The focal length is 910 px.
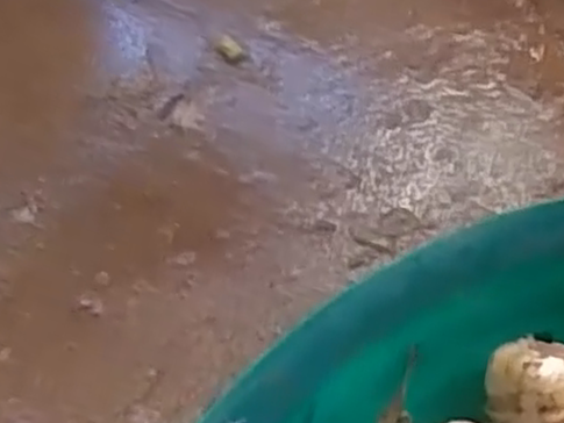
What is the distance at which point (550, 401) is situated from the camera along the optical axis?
17.36 inches

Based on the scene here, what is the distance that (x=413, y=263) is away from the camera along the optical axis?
17.51 inches

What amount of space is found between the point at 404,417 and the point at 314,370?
0.067 m

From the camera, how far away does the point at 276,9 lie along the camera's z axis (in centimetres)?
81.9

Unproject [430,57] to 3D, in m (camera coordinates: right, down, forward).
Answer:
(0.126, -0.130, 0.765)

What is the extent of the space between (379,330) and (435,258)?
46mm

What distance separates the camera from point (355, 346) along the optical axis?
0.440 meters

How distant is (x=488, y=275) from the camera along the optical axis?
45.8 cm

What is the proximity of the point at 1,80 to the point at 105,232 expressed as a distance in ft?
0.611

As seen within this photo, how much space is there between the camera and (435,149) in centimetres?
70.2

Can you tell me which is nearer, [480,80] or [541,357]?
[541,357]

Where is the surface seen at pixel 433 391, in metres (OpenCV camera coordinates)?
(0.079, 0.095, 0.467)

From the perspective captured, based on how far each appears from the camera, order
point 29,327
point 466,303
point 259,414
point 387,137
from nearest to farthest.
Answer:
point 259,414 → point 466,303 → point 29,327 → point 387,137

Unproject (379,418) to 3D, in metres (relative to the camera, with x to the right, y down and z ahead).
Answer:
(0.050, 0.107, 0.458)

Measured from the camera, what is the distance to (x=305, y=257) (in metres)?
0.657

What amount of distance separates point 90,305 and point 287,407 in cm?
25.8

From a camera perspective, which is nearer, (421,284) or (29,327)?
(421,284)

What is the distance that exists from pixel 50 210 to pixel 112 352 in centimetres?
13.4

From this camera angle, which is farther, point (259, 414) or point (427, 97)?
point (427, 97)

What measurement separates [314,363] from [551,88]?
41.7cm

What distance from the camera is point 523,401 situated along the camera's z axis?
451 mm

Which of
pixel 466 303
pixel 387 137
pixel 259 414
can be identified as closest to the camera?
pixel 259 414

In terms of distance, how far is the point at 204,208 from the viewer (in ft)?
2.259
